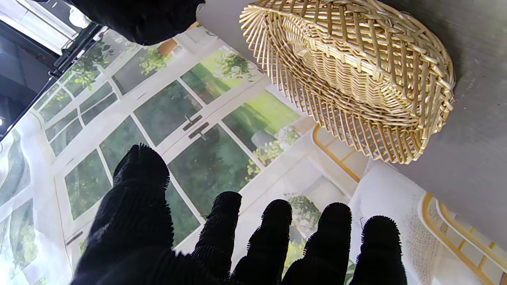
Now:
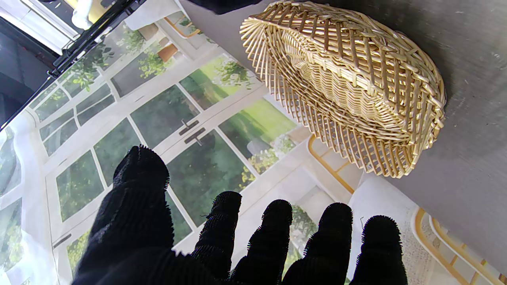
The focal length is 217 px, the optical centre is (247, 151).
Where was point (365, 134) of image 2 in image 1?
[371, 121]
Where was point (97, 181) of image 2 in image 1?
[105, 179]
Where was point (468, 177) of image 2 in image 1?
[478, 160]
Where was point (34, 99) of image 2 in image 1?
[37, 101]
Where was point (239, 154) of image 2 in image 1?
[243, 147]
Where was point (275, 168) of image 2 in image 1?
[280, 160]
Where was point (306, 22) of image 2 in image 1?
[308, 7]
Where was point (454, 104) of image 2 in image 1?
[463, 85]
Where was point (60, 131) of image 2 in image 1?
[65, 131]
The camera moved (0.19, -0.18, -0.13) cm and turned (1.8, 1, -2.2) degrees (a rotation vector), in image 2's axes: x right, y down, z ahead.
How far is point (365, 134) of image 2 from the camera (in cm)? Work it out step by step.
Same point in image 1: (371, 121)
Lens distortion: small
Without the rotation = (371, 121) rotated by (-1.8, -1, 2.2) degrees = (367, 133)
Disparity in x = 367 - 365 = 2 px, too small to triangulate
Depth ≈ 33.5 cm
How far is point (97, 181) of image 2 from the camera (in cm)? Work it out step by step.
Same point in image 1: (105, 179)
Lens distortion: small
Without the rotation = (105, 179) rotated by (-1.8, -1, 2.2) degrees = (98, 181)
Disparity in x = 98 - 97 = 1 px, too small to triangulate
Depth ≈ 71.1 cm
